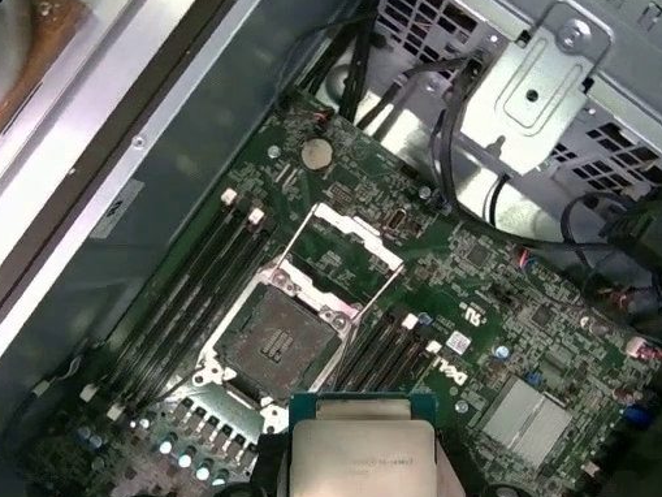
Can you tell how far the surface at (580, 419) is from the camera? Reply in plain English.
Roughly 33.6 cm from the viewpoint.
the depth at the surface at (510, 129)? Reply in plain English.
Roughly 25.5 cm from the viewpoint.
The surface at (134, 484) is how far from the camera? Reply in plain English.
32.7 cm or so.
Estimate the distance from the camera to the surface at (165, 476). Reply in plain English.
Around 32.8 cm.
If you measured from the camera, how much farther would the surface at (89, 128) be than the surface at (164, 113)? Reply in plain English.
About 16.8 cm further away.
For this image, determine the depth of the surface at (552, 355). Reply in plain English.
The surface at (552, 355) sits about 33.5 cm away.
